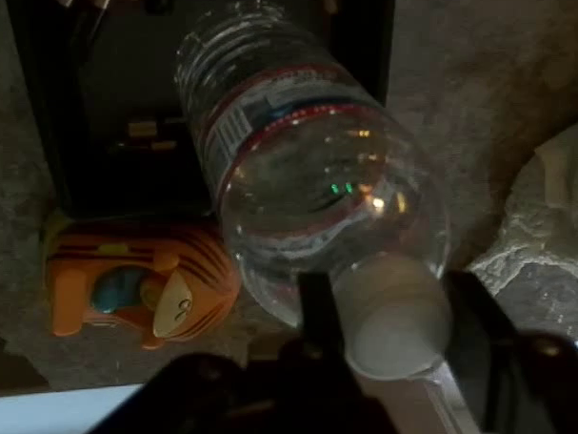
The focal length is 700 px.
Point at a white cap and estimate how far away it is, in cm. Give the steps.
Position in the image: (398, 331)
Edge pixels: (384, 255), (405, 379)
Size in pixels = sqrt((405 - 384)^2 + (379 - 255)^2) = 126 px
Real size: about 3.0 cm
Depth = focal length * real size / size in pixels = 700 * 3.0 / 126 = 16.7 cm
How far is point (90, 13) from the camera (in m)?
0.337
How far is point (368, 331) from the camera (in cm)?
16.0
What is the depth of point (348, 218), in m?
0.183
